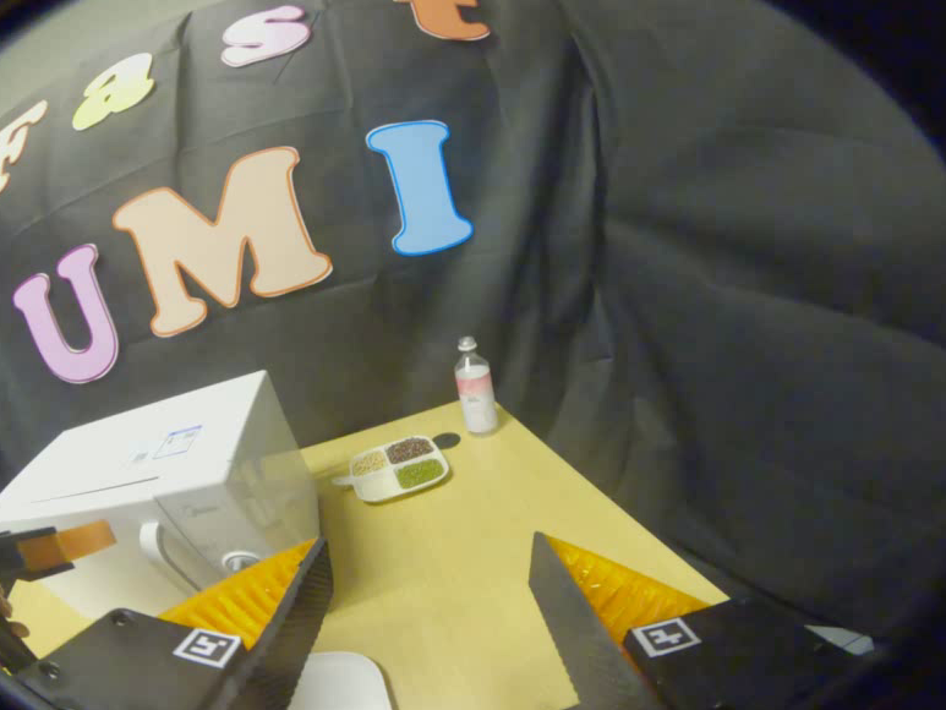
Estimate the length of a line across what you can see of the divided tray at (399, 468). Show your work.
Physical span: about 17.2 cm
Edge pixels: (349, 485), (443, 455)
Span in pixels = sqrt((443 - 349)^2 + (485 - 455)^2) = 99 px
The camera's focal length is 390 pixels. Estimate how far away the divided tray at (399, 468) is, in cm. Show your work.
Depth = focal length * physical span / span in pixels = 390 * 17.2 / 99 = 67.8 cm
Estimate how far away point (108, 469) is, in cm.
31.1
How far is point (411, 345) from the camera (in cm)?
81.1
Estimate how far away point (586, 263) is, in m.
0.844
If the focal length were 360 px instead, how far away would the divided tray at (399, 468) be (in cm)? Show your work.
Depth = focal length * physical span / span in pixels = 360 * 17.2 / 99 = 62.5 cm
